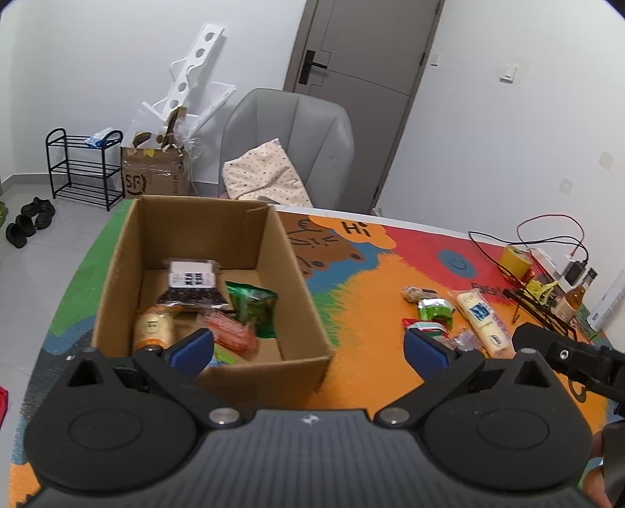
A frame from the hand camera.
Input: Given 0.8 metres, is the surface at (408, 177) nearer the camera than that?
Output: no
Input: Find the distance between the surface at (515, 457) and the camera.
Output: 38 millimetres
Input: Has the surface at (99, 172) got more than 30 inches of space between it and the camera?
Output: yes
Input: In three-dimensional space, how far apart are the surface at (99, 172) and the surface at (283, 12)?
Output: 1669 millimetres
